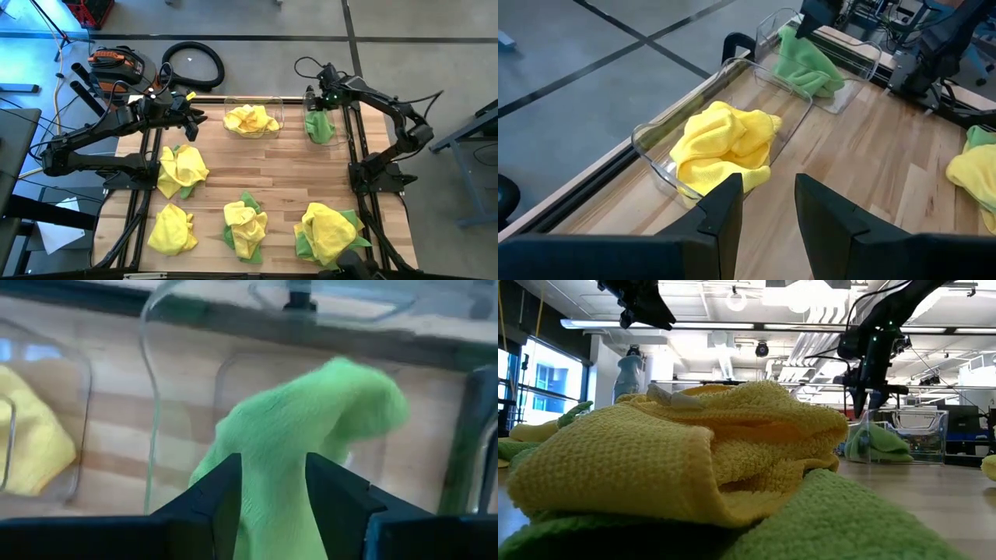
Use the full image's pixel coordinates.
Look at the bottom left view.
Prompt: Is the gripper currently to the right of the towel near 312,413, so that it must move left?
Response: no

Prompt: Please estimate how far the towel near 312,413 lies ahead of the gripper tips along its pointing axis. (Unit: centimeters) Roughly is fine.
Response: 2 cm

